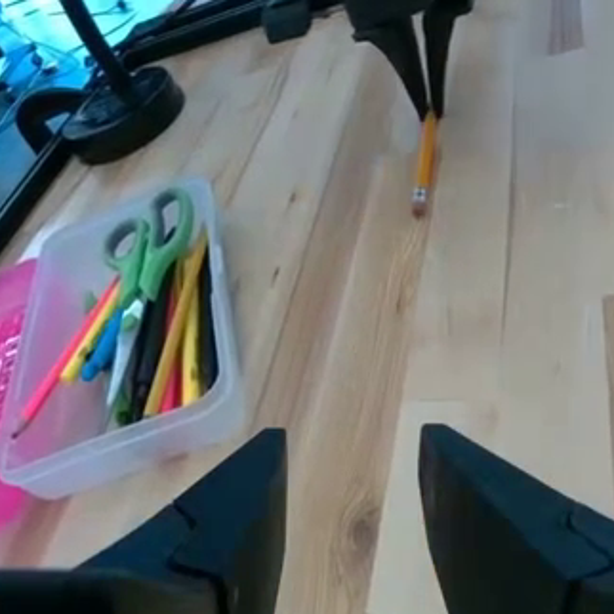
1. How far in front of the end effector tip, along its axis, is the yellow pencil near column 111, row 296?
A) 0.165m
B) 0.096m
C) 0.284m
C)
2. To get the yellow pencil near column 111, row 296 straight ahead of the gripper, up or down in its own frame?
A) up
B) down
B)
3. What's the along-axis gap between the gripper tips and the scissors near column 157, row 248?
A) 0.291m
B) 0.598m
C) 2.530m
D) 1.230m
A)
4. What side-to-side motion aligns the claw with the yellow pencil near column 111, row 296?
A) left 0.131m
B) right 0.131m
A)
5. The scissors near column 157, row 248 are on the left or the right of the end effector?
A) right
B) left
B)
